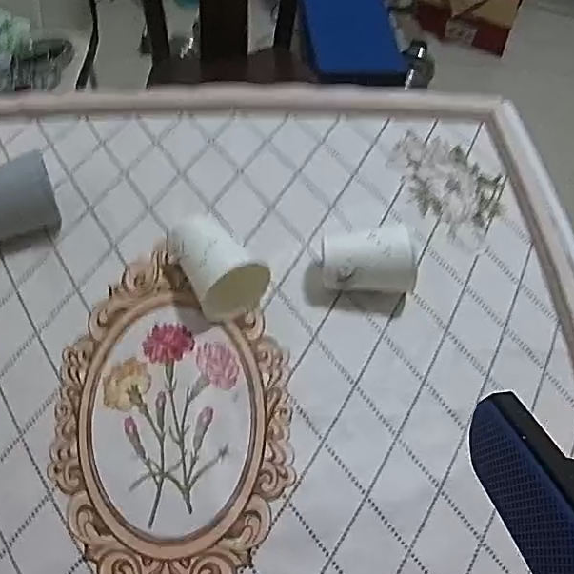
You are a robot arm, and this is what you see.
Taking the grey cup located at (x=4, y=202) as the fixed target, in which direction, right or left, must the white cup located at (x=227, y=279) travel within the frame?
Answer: left
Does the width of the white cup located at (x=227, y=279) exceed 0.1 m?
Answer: Nope.
